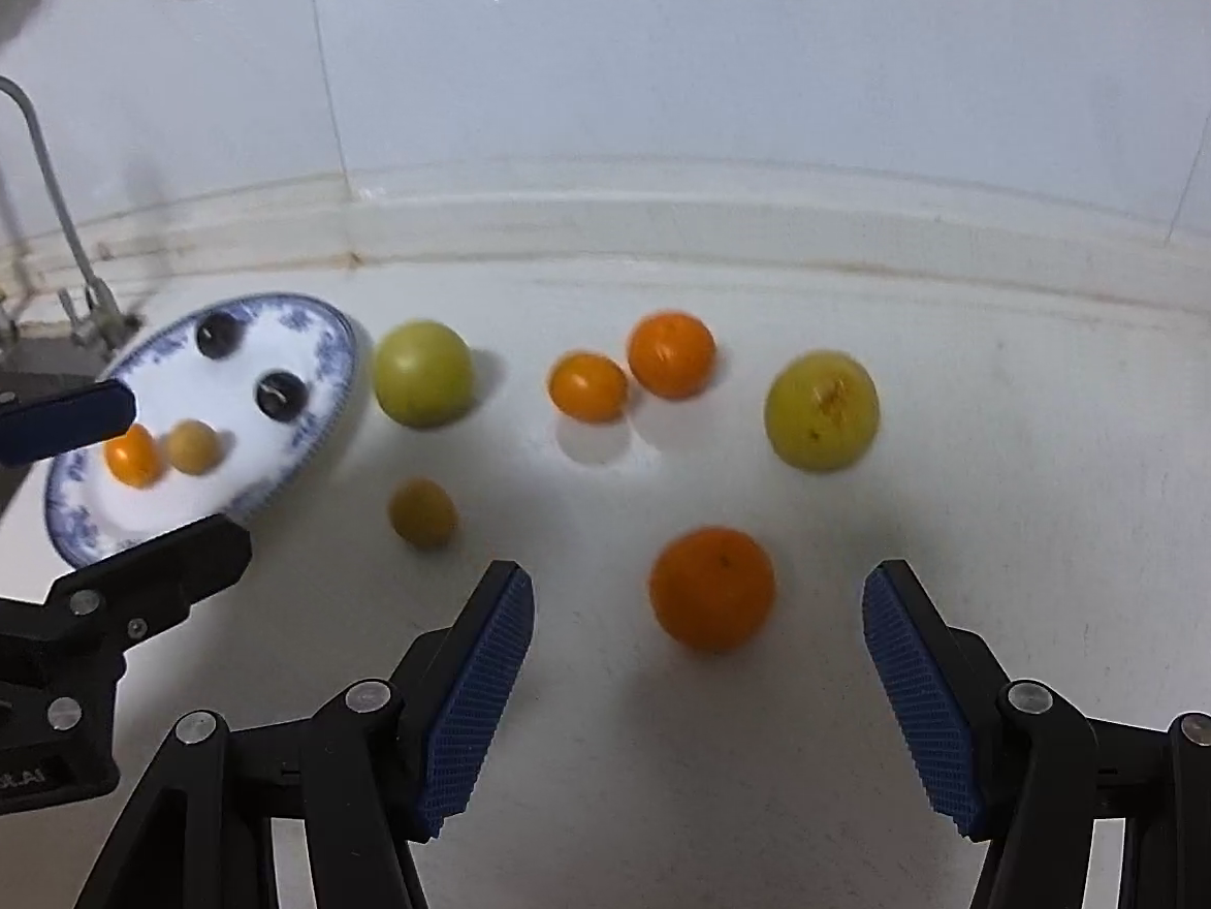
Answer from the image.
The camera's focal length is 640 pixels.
Out of the big orange at <712, 590> and the tabletop at <1051, 515>, the one further from the camera is the tabletop.
To grasp the big orange at <712, 590>, the gripper must open about 4.2 centimeters.
The real-world distance between the big orange at <712, 590> and the tabletop at <1051, 515> is approximately 16.3 centimeters.
